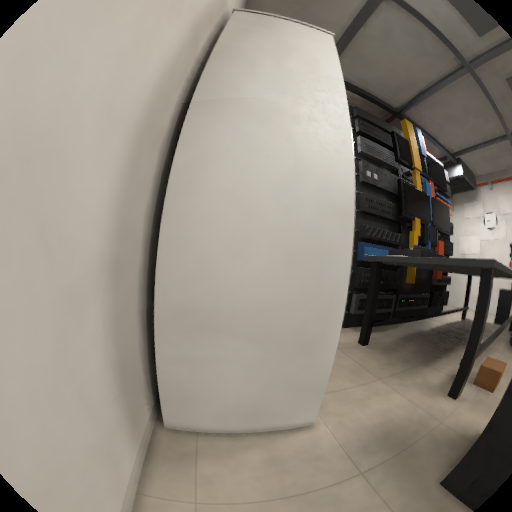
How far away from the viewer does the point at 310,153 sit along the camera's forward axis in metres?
0.562

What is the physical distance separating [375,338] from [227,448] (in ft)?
5.437

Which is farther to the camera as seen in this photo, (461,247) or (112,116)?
(461,247)

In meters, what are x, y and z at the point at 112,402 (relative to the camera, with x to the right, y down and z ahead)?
(-0.291, 0.297, 0.260)

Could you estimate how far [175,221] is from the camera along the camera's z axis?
49.5cm

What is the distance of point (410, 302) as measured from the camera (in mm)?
1998

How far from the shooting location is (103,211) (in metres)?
0.262

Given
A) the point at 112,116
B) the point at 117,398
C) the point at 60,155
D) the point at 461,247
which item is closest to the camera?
the point at 60,155

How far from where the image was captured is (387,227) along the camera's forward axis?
6.490 feet

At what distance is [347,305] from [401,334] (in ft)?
2.335

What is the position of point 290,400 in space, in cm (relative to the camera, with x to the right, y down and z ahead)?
(11.8, 49.5, 56.5)

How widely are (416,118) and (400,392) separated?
3472 millimetres

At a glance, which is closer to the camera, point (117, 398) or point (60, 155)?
point (60, 155)

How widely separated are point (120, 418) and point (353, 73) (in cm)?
324.3

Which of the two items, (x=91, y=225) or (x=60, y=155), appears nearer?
(x=60, y=155)

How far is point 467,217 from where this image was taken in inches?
107.25

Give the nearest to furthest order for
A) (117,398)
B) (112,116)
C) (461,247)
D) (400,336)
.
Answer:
1. (112,116)
2. (117,398)
3. (400,336)
4. (461,247)

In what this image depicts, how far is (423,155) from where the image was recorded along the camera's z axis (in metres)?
1.825

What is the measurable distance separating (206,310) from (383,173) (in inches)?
92.68

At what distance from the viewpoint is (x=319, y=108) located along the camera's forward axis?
569mm

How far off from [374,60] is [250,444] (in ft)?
10.662

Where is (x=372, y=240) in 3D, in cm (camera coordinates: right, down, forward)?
(125.6, -16.7, 193.3)

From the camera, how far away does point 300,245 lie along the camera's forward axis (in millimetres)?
558
